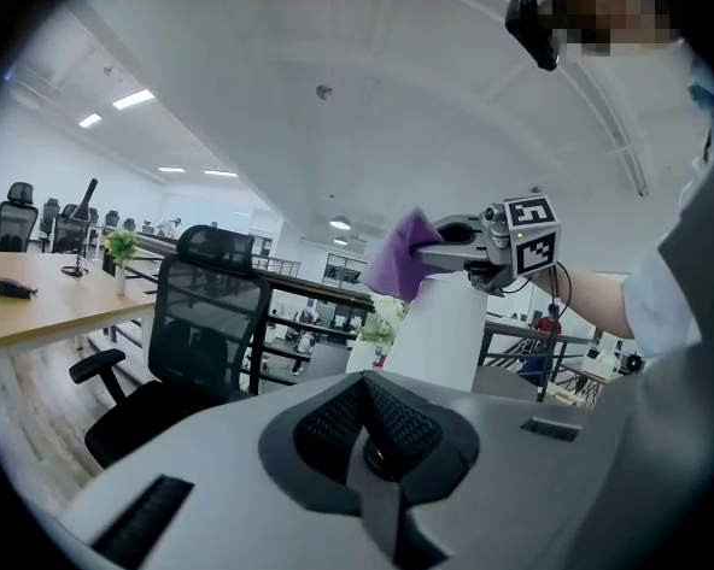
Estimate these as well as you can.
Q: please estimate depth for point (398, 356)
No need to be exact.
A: approximately 269 mm
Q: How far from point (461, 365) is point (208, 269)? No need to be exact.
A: approximately 852 mm
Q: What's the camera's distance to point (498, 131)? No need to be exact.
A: approximately 1663 mm
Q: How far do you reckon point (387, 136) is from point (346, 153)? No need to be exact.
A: approximately 861 mm
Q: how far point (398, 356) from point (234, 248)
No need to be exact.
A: approximately 692 mm
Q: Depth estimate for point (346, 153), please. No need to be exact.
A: approximately 2915 mm
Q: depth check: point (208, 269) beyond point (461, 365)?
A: yes
